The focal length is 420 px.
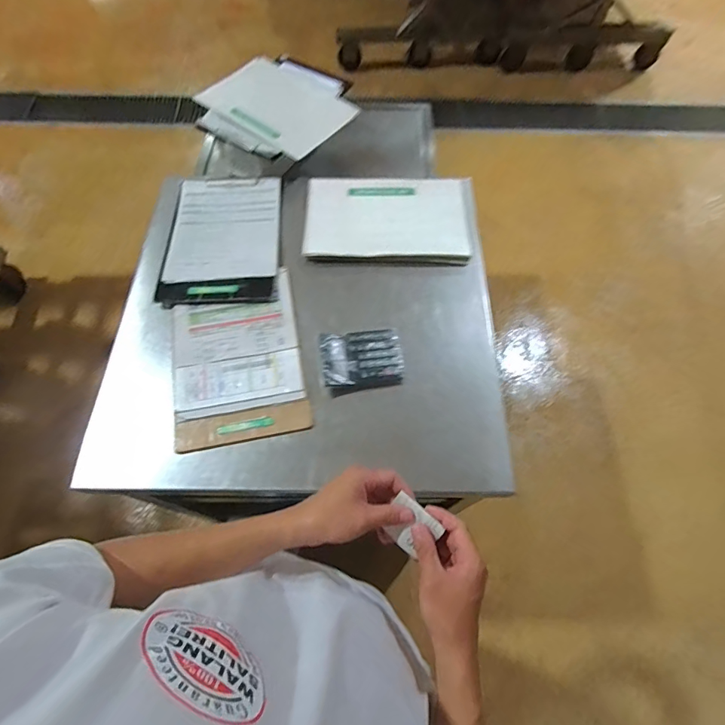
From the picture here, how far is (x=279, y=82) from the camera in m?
1.046

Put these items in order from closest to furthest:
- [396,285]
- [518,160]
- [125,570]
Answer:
[125,570] → [396,285] → [518,160]

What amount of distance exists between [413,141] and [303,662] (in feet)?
4.036

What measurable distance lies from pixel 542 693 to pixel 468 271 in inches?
51.34

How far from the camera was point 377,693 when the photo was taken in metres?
0.365

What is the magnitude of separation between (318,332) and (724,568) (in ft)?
5.184

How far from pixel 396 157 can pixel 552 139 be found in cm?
163.1

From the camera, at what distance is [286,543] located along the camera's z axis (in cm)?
46.0

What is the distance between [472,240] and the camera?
863 mm

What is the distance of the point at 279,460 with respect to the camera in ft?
2.255

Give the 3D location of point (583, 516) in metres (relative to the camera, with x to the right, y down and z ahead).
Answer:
(0.761, 0.530, 1.445)

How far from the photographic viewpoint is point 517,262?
6.684 ft

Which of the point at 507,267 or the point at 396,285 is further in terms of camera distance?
the point at 507,267

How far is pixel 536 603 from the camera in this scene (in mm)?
1353

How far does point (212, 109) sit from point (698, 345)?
1935 mm

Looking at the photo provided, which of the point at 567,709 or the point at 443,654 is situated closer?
the point at 443,654

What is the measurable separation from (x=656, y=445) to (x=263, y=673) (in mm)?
1726

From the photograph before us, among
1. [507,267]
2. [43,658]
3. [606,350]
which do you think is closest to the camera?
[43,658]

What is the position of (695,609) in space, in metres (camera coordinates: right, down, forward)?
(1.080, 0.800, 1.362)

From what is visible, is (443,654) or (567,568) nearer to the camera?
(443,654)

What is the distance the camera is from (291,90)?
1.042 m

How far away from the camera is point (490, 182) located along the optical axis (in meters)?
2.244

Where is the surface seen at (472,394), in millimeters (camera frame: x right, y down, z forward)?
(190, 55, 722)
